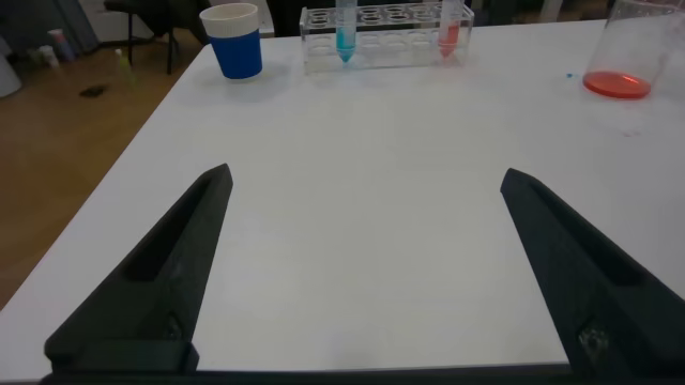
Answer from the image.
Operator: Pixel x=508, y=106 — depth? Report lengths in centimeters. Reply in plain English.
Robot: Its depth is about 42.1 centimeters.
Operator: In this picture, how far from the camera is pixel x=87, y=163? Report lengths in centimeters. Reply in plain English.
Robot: Looks like 158.8 centimeters.
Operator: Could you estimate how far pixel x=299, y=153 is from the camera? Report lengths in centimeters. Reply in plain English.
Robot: It's 37.2 centimeters away.
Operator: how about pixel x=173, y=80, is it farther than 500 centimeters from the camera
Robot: no
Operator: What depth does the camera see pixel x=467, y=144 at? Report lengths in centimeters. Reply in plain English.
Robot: About 36.9 centimeters.
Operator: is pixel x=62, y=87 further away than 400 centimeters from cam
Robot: no
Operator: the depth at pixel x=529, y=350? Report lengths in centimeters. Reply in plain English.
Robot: Its depth is about 21.2 centimeters.
